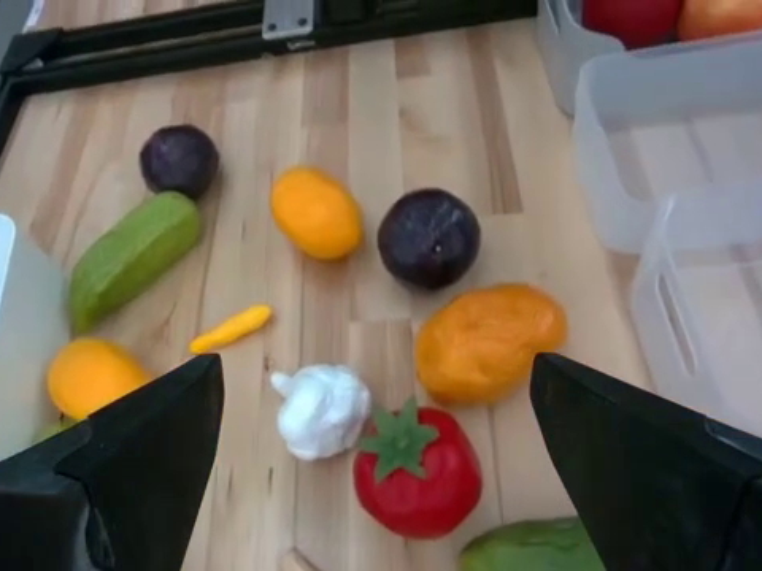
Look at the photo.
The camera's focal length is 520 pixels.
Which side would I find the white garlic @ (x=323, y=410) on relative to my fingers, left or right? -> left
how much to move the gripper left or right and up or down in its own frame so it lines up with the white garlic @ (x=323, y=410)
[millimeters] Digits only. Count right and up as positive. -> (-15, -108)
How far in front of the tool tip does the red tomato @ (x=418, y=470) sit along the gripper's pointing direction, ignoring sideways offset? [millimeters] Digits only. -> 111
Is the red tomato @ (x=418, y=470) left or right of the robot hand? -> right
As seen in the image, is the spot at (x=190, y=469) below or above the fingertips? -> below
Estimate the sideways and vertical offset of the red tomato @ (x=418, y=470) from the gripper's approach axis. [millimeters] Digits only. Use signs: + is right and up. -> (33, -113)
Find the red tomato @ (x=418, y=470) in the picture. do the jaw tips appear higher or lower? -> higher
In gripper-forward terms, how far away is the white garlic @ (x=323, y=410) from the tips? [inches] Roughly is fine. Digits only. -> 6
